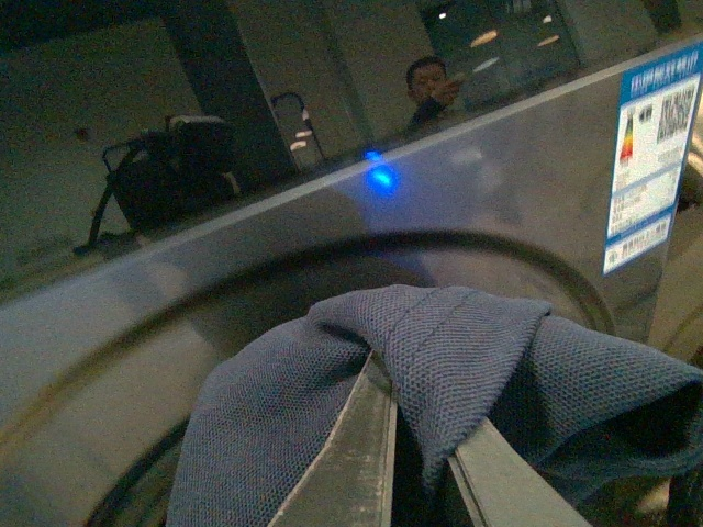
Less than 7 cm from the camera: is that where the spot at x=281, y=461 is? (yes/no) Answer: No.
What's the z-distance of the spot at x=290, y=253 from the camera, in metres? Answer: 0.191 m, roughly.
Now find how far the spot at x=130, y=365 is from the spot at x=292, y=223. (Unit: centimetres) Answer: 9.2 cm or so.
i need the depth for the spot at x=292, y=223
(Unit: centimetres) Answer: 18.5 cm.
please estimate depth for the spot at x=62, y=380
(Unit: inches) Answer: Depth: 6.9 in.
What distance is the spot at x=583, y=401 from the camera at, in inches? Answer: 3.2 in.
